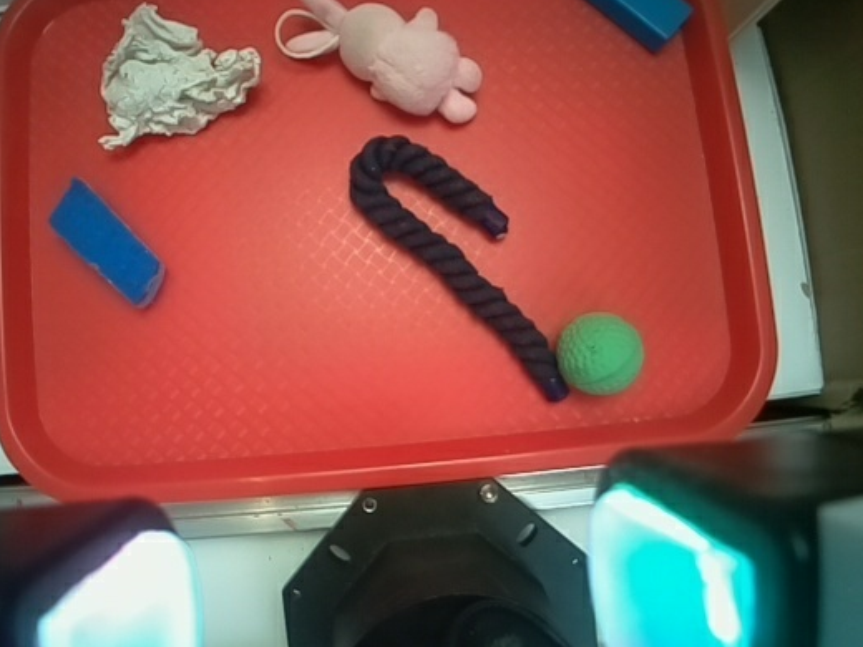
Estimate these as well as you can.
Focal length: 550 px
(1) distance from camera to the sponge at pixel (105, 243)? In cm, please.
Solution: 27.0
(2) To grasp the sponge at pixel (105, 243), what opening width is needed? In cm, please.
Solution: 2.7
